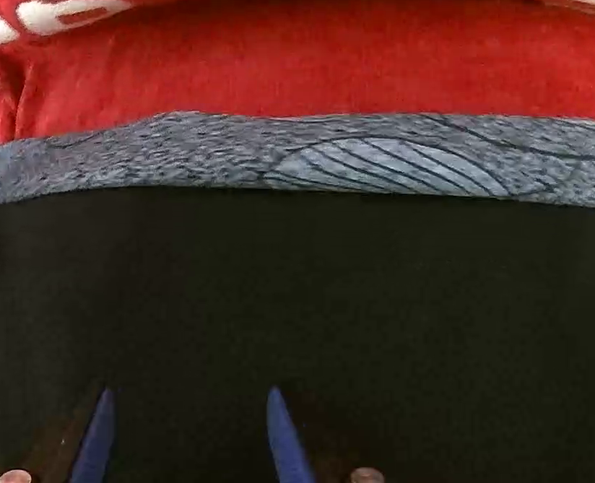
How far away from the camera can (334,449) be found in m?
0.09

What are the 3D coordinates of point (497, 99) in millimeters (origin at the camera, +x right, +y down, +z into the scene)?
(87, -59, 168)

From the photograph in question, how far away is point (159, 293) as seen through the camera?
0.15 meters

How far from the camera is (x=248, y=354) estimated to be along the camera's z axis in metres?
0.14

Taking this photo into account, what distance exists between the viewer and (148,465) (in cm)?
13.0

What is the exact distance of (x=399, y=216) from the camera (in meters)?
0.15

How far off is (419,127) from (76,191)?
0.14m

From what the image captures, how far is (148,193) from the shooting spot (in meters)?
0.16

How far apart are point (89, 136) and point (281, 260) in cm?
9.8

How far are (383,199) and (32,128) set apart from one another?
0.22 meters

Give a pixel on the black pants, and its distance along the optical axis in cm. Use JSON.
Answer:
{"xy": [272, 333], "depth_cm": 14.1}

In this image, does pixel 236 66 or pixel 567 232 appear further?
pixel 236 66

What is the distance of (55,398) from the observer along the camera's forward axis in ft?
0.49

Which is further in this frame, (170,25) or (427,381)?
(170,25)

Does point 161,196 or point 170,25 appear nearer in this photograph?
point 161,196

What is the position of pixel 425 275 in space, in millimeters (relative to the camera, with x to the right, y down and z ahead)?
(42, 10, 140)

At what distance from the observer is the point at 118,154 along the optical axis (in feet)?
0.53

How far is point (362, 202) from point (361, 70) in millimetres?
71
